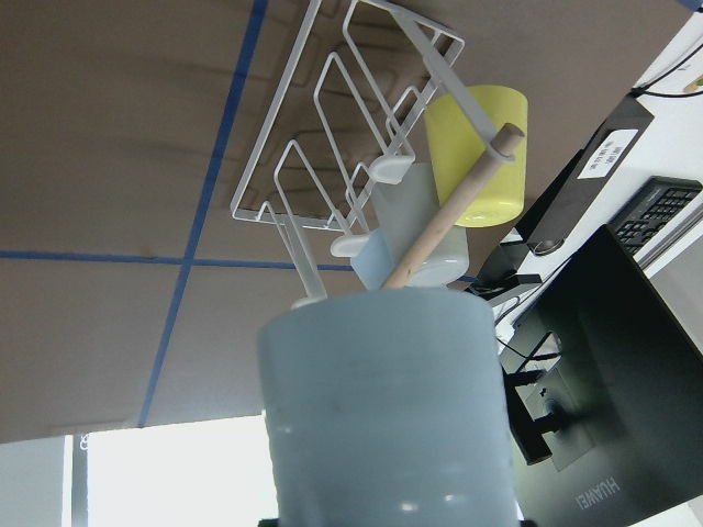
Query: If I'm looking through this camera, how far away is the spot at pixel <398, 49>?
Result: 41.3 cm
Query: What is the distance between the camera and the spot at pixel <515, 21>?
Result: 42.9 cm
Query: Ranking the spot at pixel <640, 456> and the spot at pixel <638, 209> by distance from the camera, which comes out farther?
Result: the spot at pixel <638, 209>
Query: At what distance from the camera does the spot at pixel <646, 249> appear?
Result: 106.4 cm
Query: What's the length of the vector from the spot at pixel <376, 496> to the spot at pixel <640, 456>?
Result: 65.6 cm
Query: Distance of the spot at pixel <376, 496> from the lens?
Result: 11.1 cm
